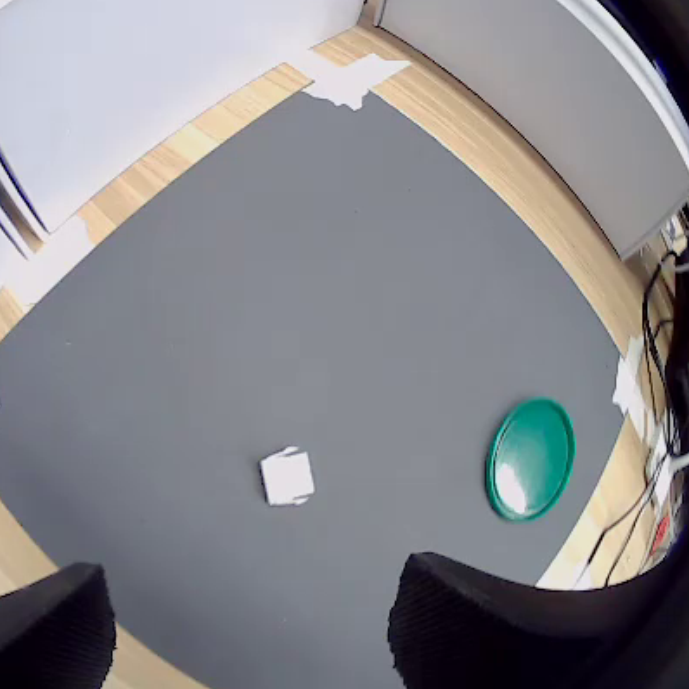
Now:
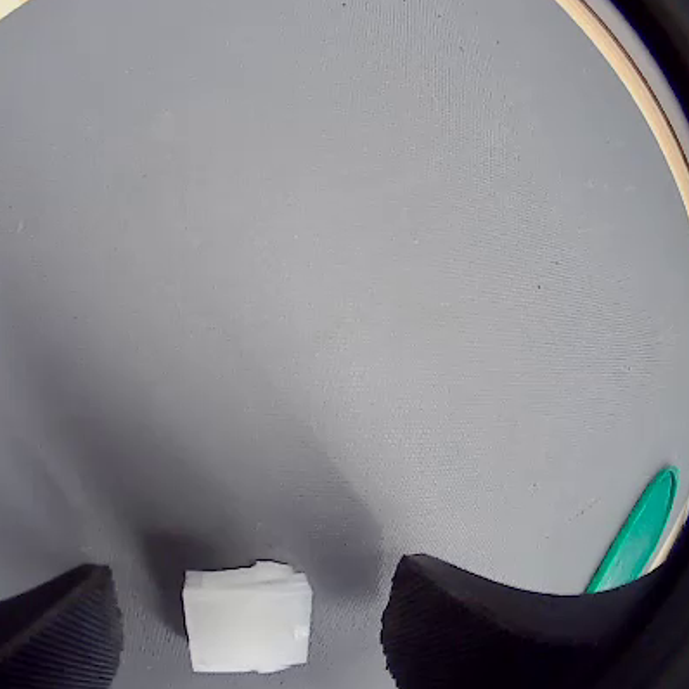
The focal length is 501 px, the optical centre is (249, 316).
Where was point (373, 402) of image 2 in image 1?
[312, 385]
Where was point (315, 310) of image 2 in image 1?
[286, 359]
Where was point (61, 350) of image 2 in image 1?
[201, 388]
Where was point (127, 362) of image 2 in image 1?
[226, 387]
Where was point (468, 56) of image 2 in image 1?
[337, 232]
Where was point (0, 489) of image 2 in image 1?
[179, 448]
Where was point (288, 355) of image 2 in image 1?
[280, 375]
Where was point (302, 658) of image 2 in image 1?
[312, 489]
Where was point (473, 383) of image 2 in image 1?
[350, 373]
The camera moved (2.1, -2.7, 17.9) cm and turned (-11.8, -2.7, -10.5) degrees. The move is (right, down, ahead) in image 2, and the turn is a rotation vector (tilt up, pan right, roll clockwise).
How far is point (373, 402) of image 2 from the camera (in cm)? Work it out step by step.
In image 1: (312, 385)
Lens distortion: small
With the camera's turn undone = (312, 385) rotated by (11.8, 2.7, 10.5) degrees = (331, 294)
Shift in y = 294 - 402 = -108 px
Pixels from centre = 294 - 316 = -22 px
Depth = (focal length * move down - pixels from centre * move ahead) / shift = (501 * (-2.7) - (-22) * 17.9) / (-108) = (-1352.7 - (-393.8)) / (-108) = -958.9 / (-108) = 8.9 cm
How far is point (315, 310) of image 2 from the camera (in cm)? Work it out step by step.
In image 1: (286, 359)
Lens distortion: small
With the camera's turn undone = (286, 359) rotated by (11.8, 2.7, 10.5) degrees = (311, 264)
Shift in y = 264 - 310 = -46 px
Pixels from centre = 264 - 316 = -52 px
Depth = (focal length * move down - pixels from centre * move ahead) / shift = (501 * (-2.7) - (-52) * 17.9) / (-46) = (-1352.7 - (-930.8)) / (-46) = -421.9 / (-46) = 9.2 cm
